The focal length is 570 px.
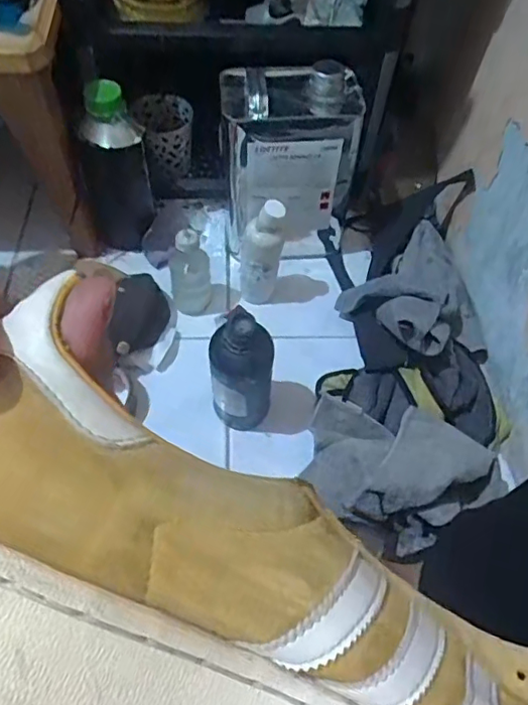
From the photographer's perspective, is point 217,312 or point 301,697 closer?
point 301,697

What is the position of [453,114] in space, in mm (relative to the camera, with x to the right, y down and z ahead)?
(316, -396, 918)

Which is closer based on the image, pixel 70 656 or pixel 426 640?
pixel 70 656

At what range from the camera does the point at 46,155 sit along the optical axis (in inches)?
25.74

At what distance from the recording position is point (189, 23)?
0.66m

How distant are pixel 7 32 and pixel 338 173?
15.15 inches

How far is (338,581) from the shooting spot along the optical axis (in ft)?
0.54

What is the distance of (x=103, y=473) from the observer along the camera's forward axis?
0.14 meters

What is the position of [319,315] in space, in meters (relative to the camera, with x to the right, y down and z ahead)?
(0.076, -0.050, 0.766)

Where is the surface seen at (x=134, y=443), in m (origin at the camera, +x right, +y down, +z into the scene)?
(-0.033, 0.023, 0.146)

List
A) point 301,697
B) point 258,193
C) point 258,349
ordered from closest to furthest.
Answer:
point 301,697 < point 258,349 < point 258,193

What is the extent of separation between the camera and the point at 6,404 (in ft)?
0.46

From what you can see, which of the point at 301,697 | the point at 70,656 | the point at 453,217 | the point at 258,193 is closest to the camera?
the point at 70,656

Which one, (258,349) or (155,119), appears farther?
(155,119)

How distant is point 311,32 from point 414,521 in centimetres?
56.3

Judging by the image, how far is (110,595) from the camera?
134 millimetres

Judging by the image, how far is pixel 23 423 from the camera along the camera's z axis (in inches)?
5.42

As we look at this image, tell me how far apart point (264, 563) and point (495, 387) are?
2.044ft

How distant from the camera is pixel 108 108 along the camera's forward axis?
63.6cm

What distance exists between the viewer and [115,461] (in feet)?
0.47

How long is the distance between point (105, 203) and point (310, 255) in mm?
292

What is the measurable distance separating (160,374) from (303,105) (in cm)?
36.4

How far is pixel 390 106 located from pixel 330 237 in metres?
0.30
